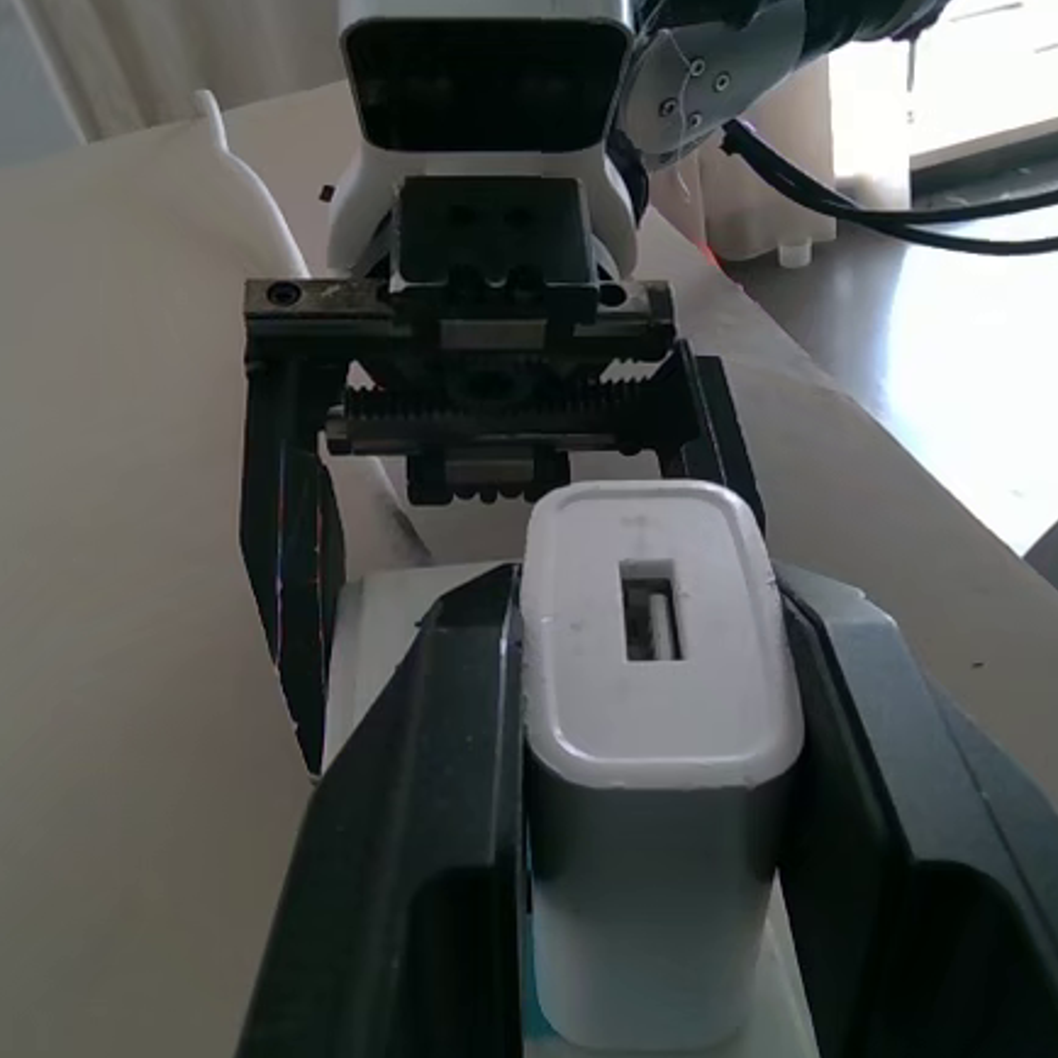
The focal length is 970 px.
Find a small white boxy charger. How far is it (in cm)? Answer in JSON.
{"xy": [644, 766], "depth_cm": 7.0}
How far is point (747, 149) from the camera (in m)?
0.30
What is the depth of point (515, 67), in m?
0.14
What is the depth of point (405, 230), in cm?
15.4
